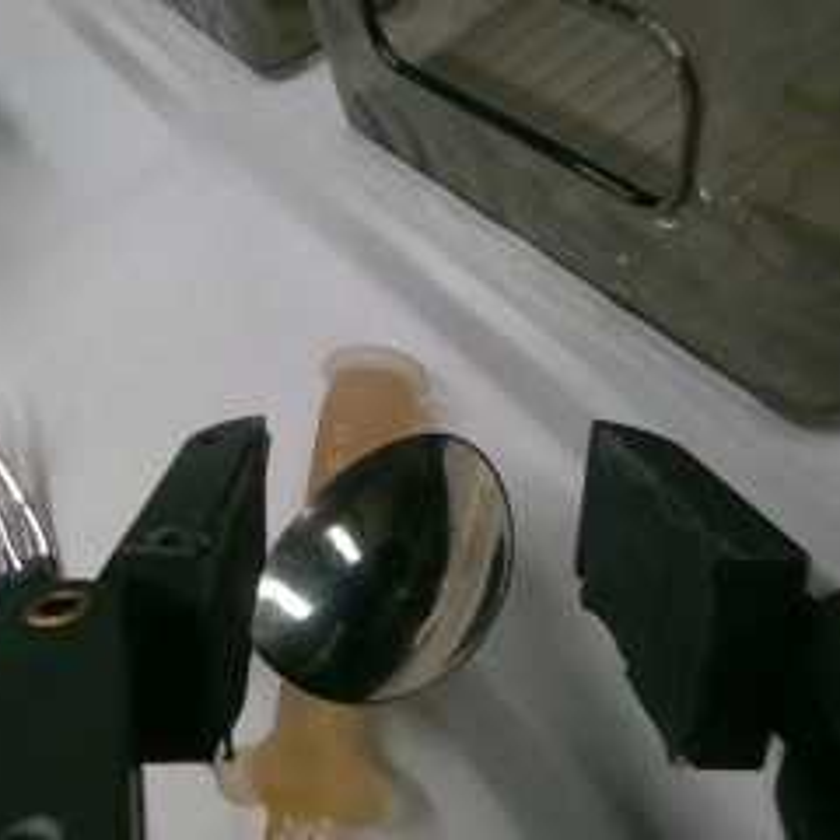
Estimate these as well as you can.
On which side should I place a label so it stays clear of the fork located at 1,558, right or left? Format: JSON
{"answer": "right"}
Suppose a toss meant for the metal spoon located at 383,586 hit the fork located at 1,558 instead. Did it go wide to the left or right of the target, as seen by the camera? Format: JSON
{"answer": "left"}
